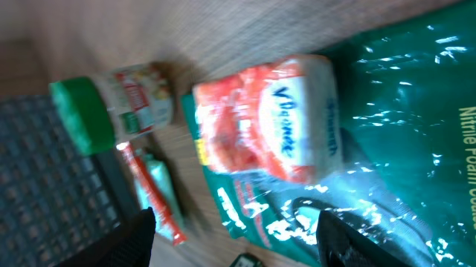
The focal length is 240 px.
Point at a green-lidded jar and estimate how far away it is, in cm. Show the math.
Location: (113, 104)
Opposite edges: (105, 73), (123, 142)
Size in the image = √((123 - 105)² + (142 - 73)²) = 71 px
Real size ≈ 6.1 cm
Distance from the camera = focal length · real size / size in the image = 240 · 6.1 / 71 = 20.6 cm
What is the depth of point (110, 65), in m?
0.329
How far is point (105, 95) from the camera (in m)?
0.196
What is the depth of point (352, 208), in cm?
12.3
